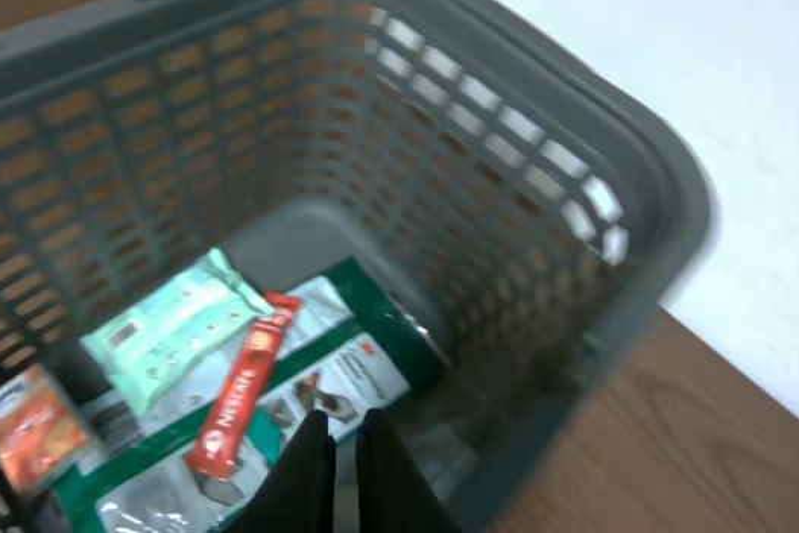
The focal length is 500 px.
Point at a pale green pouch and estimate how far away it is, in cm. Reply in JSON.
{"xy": [152, 342], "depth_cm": 39.0}
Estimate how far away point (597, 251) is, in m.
0.294
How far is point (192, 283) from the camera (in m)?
0.422
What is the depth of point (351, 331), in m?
0.440
